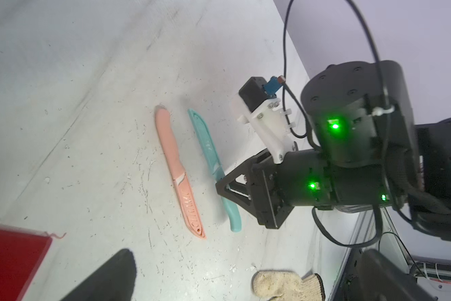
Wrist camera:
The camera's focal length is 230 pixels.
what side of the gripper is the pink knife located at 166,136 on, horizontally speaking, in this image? left
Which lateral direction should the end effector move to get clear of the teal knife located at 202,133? right
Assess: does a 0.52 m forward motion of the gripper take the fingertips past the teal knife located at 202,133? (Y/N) Y
